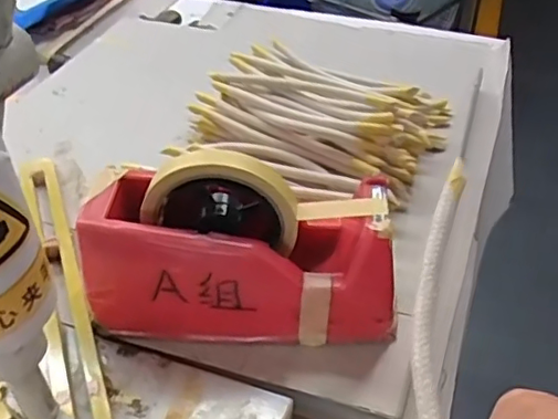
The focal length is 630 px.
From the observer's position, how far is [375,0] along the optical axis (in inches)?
65.27

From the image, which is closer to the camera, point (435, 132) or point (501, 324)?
point (435, 132)

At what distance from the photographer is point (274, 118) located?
1.753ft

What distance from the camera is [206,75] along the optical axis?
0.583m

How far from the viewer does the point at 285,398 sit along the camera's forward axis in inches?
15.33

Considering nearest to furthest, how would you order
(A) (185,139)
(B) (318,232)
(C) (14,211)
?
(C) (14,211)
(B) (318,232)
(A) (185,139)

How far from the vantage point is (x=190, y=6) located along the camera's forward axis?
92.5 centimetres

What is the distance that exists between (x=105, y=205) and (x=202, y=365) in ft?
0.396

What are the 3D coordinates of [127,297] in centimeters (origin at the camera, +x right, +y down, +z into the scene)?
(-9.6, 5.6, 40.0)

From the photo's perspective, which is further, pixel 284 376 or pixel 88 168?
pixel 88 168

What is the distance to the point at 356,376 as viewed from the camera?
39.7 cm

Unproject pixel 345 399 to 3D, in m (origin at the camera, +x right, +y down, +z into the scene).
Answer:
(0.041, 0.117, 0.387)

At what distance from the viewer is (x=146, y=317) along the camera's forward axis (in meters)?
0.410

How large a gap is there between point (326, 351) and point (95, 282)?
15.4cm

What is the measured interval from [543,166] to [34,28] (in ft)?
4.284

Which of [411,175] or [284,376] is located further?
[411,175]

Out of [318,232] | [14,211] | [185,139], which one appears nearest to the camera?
[14,211]

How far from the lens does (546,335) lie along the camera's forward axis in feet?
6.648

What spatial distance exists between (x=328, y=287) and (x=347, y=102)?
0.633 ft

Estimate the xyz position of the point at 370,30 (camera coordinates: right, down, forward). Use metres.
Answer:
(0.117, -0.229, 0.799)

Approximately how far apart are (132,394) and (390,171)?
0.867 ft

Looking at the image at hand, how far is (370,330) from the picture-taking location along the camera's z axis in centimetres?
40.9

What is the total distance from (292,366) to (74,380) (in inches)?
5.41
